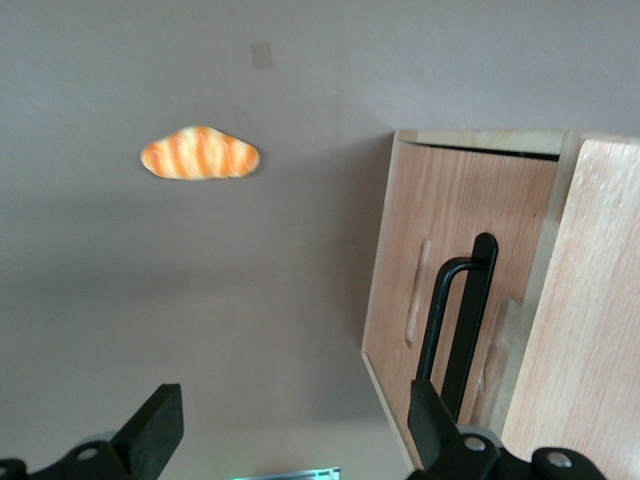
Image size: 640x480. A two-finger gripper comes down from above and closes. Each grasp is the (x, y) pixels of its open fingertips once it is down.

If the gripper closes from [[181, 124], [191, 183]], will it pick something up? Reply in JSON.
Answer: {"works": true}

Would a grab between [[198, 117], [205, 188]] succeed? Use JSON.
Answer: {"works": true}

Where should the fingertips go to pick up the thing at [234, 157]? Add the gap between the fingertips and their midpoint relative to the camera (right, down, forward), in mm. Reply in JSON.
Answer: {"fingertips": [[199, 118], [205, 186]], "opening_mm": 83, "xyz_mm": [-150, -115, 482]}

